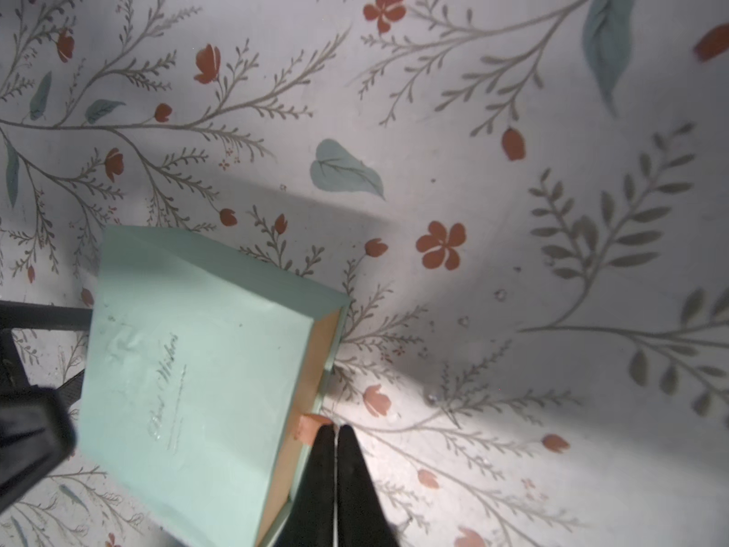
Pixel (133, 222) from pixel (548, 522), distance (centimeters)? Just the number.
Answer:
21.3
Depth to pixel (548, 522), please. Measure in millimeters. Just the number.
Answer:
108
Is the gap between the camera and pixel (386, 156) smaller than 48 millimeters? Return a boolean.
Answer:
False
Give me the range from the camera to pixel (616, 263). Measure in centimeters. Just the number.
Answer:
9.8
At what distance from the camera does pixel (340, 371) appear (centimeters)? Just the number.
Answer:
12.4
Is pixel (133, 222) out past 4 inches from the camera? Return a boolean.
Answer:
True
